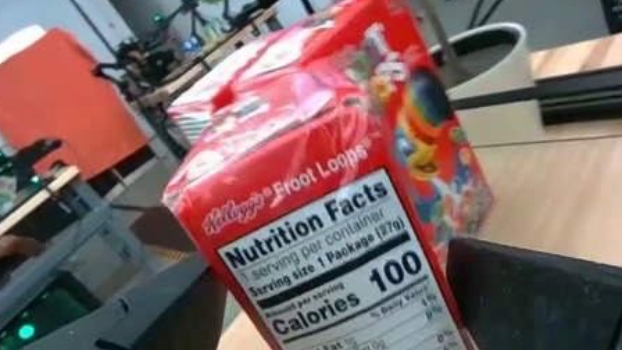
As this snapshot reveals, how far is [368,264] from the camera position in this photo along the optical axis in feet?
0.283

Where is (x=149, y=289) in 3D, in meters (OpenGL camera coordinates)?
(-0.028, -0.020, -0.077)

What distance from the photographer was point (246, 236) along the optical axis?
0.084 m

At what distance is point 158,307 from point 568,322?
6.2cm

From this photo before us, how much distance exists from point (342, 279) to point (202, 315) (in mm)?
28

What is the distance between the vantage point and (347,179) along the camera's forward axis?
0.271 ft

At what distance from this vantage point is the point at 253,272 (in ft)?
0.281

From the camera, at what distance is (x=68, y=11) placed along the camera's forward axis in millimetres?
3670

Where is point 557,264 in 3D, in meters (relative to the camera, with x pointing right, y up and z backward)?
(0.043, -0.016, -0.079)

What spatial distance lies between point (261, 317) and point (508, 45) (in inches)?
15.55

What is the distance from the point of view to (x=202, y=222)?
8.3 centimetres

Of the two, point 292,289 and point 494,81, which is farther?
point 494,81

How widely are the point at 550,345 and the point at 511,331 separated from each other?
0.036ft

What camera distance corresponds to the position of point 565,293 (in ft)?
0.228

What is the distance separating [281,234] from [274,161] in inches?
0.53

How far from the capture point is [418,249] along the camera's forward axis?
0.289ft

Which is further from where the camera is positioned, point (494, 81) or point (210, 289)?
point (494, 81)

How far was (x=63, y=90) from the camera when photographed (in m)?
2.249

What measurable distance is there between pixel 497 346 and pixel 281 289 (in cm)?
4.3

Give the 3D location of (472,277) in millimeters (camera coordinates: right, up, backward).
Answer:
(33, -21, -94)
